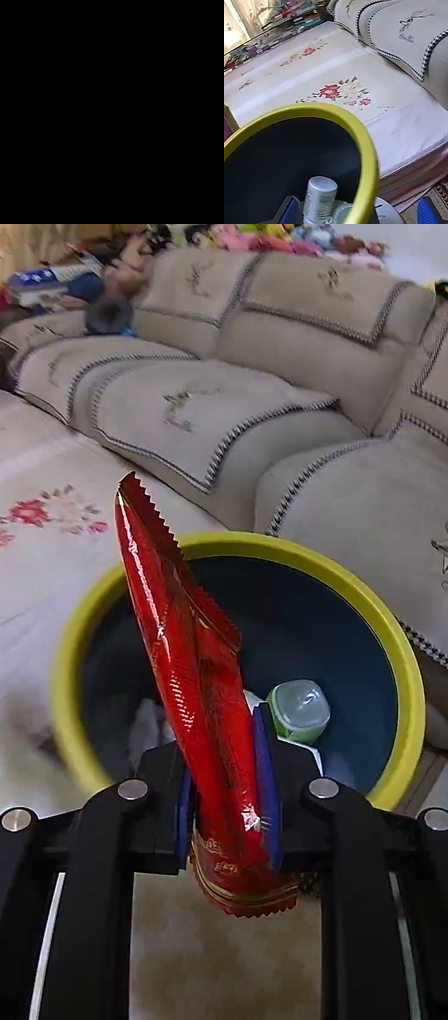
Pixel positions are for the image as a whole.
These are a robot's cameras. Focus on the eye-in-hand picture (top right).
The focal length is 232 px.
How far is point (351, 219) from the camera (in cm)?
16.7
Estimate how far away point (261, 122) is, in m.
0.30
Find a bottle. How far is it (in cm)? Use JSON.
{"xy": [320, 199], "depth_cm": 34.3}
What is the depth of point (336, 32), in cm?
182.4
